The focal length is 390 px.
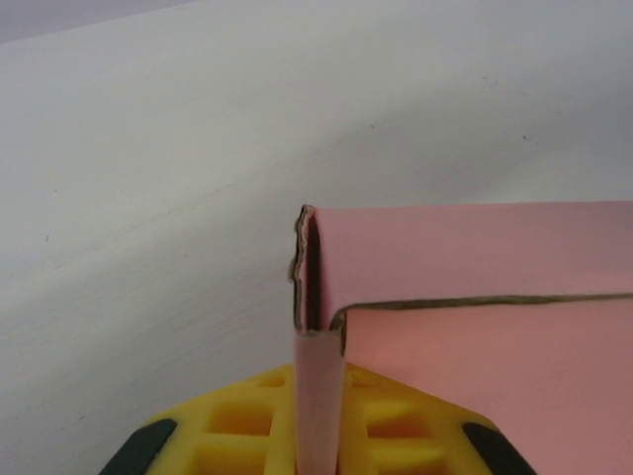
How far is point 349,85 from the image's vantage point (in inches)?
11.40

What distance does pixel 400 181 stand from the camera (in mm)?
220

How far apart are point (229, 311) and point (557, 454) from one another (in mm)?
127

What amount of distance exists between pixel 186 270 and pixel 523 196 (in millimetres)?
182

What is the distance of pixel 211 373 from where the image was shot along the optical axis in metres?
0.149

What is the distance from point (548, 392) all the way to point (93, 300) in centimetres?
17.6

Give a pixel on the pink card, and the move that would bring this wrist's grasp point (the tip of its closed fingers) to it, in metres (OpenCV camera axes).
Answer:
[318, 397], offset (-0.001, -0.010, -0.034)

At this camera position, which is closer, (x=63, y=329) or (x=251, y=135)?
(x=63, y=329)

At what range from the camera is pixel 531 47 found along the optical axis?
0.330 m

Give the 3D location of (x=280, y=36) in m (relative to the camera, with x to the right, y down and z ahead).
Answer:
(-0.029, -0.179, 0.344)

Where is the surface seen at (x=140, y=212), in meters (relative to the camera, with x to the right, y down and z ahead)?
(-0.091, -0.013, 0.205)

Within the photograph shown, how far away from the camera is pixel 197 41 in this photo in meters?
0.338

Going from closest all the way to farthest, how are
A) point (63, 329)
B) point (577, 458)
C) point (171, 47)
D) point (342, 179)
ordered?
point (577, 458), point (63, 329), point (342, 179), point (171, 47)

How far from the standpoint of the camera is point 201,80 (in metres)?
0.294

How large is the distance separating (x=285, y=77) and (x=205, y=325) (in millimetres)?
209

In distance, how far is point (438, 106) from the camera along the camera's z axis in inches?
10.67

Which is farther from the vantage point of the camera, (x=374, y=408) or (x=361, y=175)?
(x=361, y=175)

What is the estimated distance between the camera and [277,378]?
81 mm
